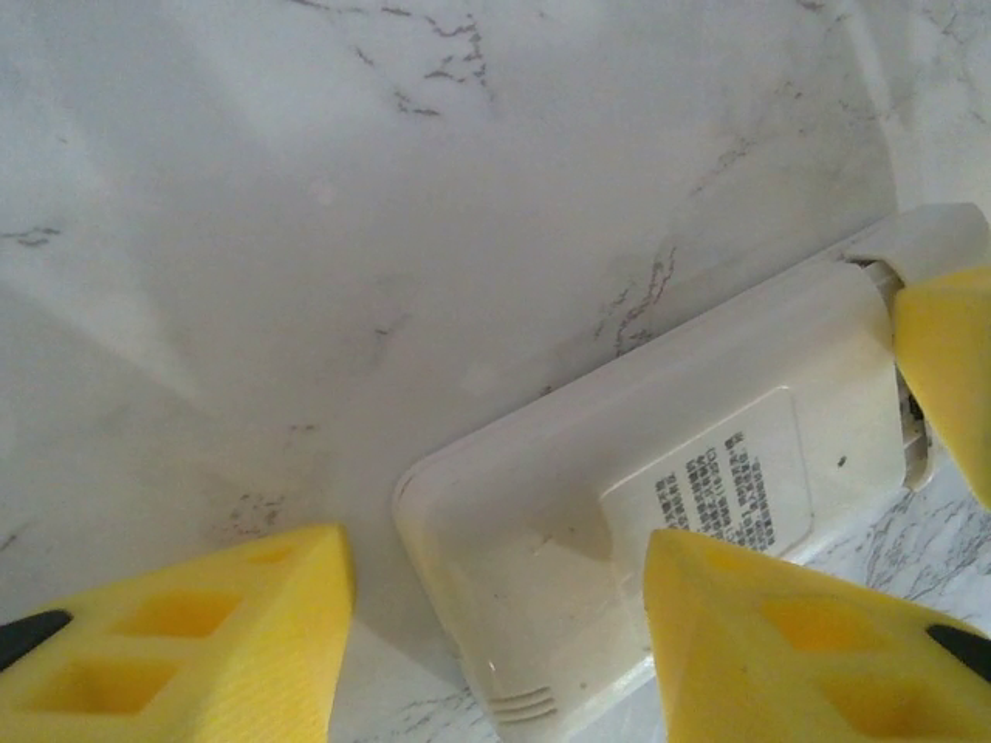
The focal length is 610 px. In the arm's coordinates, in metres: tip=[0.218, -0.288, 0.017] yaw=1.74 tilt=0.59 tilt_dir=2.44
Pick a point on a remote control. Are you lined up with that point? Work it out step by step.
Remote control: pixel (665, 451)
Where the gripper would land: (499, 557)
Gap right in the picture ≈ 0.023 m
Gap up in the picture ≈ 0.017 m
Picture right, in the arm's axes = (cos(yaw), sin(yaw)) = (cos(1.74), sin(1.74)) = (-0.168, 0.986)
Picture up, in the arm's axes = (-sin(yaw), cos(yaw)) = (-0.986, -0.168)
Move = gap right * picture right + gap up * picture up = 0.023 * (-0.168, 0.986) + 0.017 * (-0.986, -0.168) = (-0.021, 0.020) m
Goal = tip + move = (0.218, -0.288) + (-0.021, 0.020) = (0.197, -0.268) m
Length of the move = sqrt((-0.021)^2 + 0.020^2) = 0.029 m
Lined up (within 0.02 m)? 0.029 >= 0.02, so no
